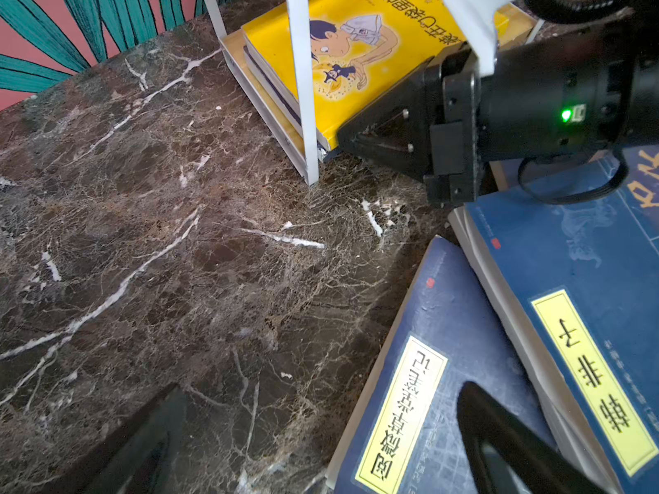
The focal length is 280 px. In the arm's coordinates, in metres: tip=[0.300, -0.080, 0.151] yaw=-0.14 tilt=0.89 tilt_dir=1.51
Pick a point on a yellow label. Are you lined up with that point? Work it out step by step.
Yellow label: at (632, 443)
Spot straight below the gripper: (332, 383)
Error right in the picture ≈ 0.173 m
Error up in the picture ≈ -0.028 m
Picture right, in the arm's axes = (cos(yaw), sin(yaw)) = (cos(-0.14), sin(-0.14)) = (0.990, -0.140)
Picture up, in the arm's axes = (-sin(yaw), cos(yaw)) = (0.140, 0.990)
Move = error right × picture right + error up × picture up = 0.173 × (0.990, -0.140) + (-0.028) × (0.140, 0.990) = (0.167, -0.052) m
Goal = tip + move = (0.300, -0.080) + (0.167, -0.052) = (0.467, -0.132) m
Length of the move = √(0.167² + (-0.052)²) = 0.175 m
Lined up (within 0.02 m)? 0.175 ≥ 0.02, so no
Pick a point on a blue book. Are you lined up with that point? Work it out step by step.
Blue book: at (446, 347)
Spot straight below the gripper: (332, 383)
Error right in the picture ≈ 0.085 m
Error up in the picture ≈ 0.023 m
Picture right, in the arm's axes = (cos(yaw), sin(yaw)) = (cos(-0.14), sin(-0.14)) = (0.990, -0.140)
Picture up, in the arm's axes = (-sin(yaw), cos(yaw)) = (0.140, 0.990)
Move = error right × picture right + error up × picture up = 0.085 × (0.990, -0.140) + 0.023 × (0.140, 0.990) = (0.087, 0.011) m
Goal = tip + move = (0.300, -0.080) + (0.087, 0.011) = (0.387, -0.069) m
Length of the move = √(0.087² + 0.011²) = 0.088 m
Lined up (within 0.02 m)? 0.088 ≥ 0.02, so no
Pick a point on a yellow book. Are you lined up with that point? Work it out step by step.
Yellow book: at (372, 38)
Spot straight below the gripper: (332, 383)
Error right in the picture ≈ 0.047 m
Error up in the picture ≈ 0.274 m
Picture right, in the arm's axes = (cos(yaw), sin(yaw)) = (cos(-0.14), sin(-0.14)) = (0.990, -0.140)
Picture up, in the arm's axes = (-sin(yaw), cos(yaw)) = (0.140, 0.990)
Move = error right × picture right + error up × picture up = 0.047 × (0.990, -0.140) + 0.274 × (0.140, 0.990) = (0.085, 0.265) m
Goal = tip + move = (0.300, -0.080) + (0.085, 0.265) = (0.385, 0.185) m
Length of the move = √(0.085² + 0.265²) = 0.278 m
Lined up (within 0.02 m)? 0.278 ≥ 0.02, so no
